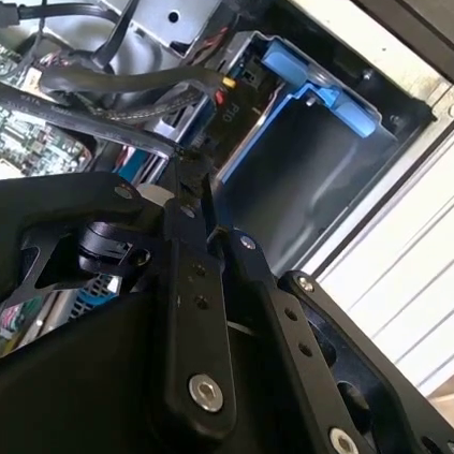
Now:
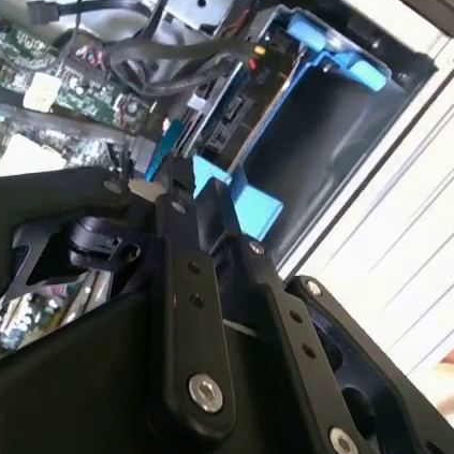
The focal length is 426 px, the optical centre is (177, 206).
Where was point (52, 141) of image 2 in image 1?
[11, 154]
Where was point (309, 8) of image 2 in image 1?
[289, 37]
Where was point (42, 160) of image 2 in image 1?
[0, 174]
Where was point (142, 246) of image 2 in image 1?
on the gripper
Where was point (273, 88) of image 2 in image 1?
[244, 125]
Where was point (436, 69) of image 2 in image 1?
[434, 118]
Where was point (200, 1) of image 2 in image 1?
[171, 16]
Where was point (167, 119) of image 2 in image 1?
[131, 145]
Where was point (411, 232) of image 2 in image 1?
[396, 269]
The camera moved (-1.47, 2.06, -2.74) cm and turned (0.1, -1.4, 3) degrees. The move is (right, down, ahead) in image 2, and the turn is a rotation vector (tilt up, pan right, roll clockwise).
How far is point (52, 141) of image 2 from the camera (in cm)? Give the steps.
Match in image 1: (11, 154)
Lens distortion: small
With the camera's turn undone = (11, 154) rotated by (-0.1, 1.4, -3) degrees = (20, 164)
Shift in x = 20 - 52 = -32 px
Pixels from centre = 20 - 177 = -157 px
Depth = (focal length * move right - pixels from centre * move ahead) / shift = (426 * (-1.47) - (-157) * (-2.74)) / (-32) = (-626.22 - 430.18) / (-32) = -1056.4 / (-32) = 33.0 cm
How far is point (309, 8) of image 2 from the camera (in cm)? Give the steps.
Match in image 1: (289, 37)
Lens distortion: small
With the camera's turn undone = (289, 37) rotated by (-0.1, 1.4, -3) degrees = (291, 31)
Shift in y = 31 - 8 = 23 px
Pixels from centre = 31 - 206 = -175 px
Depth = (focal length * move down - pixels from centre * move ahead) / shift = (426 * 2.06 - (-175) * (-2.74)) / 23 = (877.56 - 479.5) / 23 = 398.06 / 23 = 17.3 cm
